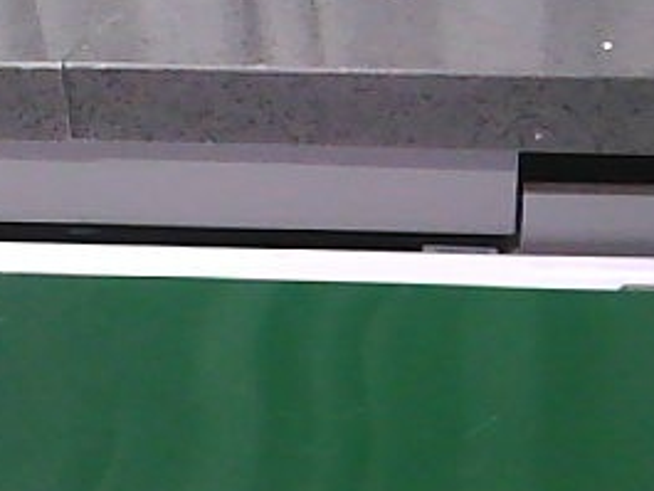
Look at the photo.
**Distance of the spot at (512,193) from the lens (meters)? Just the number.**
0.599

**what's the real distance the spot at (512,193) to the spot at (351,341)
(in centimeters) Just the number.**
23.3

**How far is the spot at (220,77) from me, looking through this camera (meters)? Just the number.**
0.583

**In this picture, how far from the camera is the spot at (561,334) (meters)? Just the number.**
0.389

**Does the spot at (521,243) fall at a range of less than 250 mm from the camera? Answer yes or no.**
No

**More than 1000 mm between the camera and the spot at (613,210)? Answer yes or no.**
No

